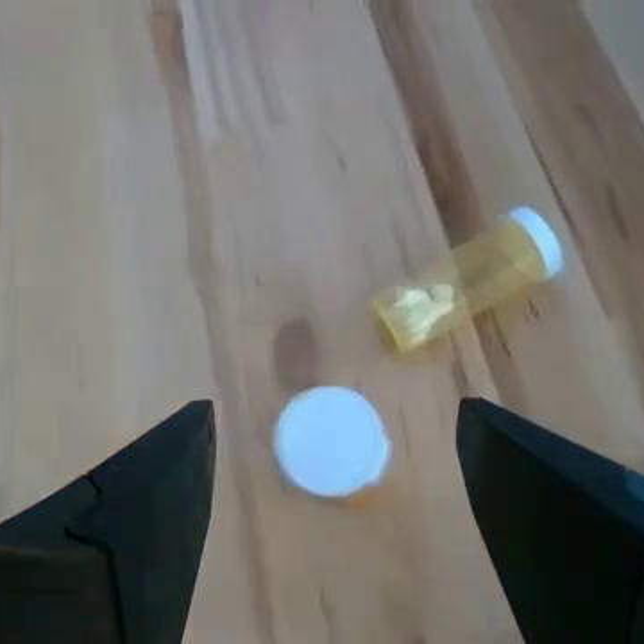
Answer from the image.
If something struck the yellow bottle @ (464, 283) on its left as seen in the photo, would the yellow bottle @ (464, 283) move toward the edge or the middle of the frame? The edge
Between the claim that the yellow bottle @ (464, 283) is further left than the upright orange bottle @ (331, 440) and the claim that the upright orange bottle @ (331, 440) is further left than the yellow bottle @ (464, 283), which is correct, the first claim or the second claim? The second claim
